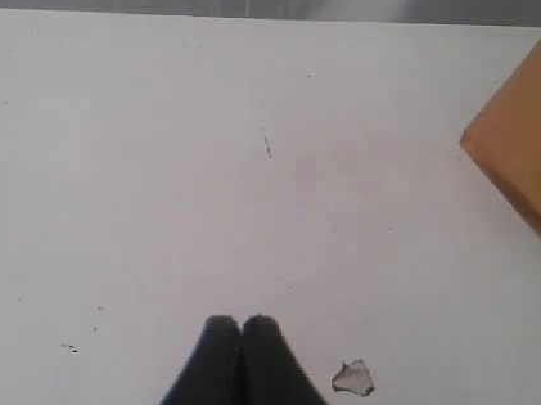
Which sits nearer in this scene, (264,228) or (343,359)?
(343,359)

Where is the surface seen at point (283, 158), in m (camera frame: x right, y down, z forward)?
(0.009, -0.033, 0.472)

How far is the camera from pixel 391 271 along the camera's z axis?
381 millimetres

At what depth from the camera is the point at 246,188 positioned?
434 mm

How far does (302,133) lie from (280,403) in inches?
16.89

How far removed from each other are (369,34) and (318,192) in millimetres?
331

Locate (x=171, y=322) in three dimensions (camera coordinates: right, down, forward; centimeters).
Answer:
(-5.1, 6.2, 32.7)

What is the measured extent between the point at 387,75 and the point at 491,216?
22.4 centimetres

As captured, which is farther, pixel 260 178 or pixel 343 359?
pixel 260 178

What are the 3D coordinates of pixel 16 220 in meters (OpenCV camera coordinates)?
(-0.155, 0.011, 0.379)

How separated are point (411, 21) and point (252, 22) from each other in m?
0.218

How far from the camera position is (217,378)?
9.1 cm

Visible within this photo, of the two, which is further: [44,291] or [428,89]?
[428,89]

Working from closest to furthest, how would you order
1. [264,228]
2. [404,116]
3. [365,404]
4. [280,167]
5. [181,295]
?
[365,404] < [181,295] < [264,228] < [280,167] < [404,116]

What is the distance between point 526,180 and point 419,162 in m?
0.086

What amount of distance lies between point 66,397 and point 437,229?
25.4 centimetres

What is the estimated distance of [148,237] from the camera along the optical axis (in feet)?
1.247

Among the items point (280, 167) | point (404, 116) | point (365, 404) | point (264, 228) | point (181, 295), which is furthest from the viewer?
point (404, 116)

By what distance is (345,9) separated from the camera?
0.792 meters

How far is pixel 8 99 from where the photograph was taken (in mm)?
503

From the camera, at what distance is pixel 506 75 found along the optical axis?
2.113ft

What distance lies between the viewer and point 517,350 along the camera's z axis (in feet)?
1.121

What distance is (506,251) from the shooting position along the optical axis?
0.411m
